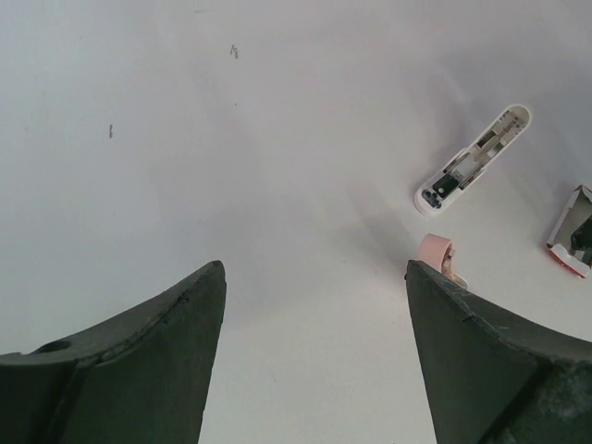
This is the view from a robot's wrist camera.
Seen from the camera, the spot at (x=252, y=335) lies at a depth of 27 centimeters.
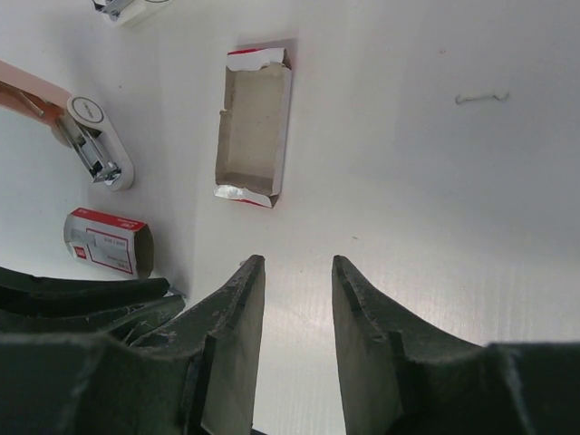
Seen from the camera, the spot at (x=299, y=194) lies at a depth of 21 centimeters.
